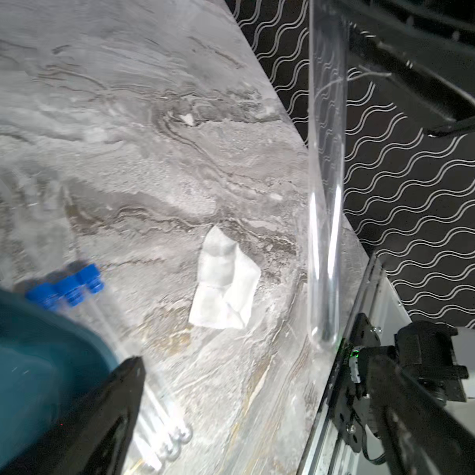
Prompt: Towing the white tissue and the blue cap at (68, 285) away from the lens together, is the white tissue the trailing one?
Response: no

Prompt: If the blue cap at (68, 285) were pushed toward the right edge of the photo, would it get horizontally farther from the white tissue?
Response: no

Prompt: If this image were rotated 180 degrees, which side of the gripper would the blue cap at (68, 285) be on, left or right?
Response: right

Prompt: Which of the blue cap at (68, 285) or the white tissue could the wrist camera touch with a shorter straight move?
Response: the blue cap

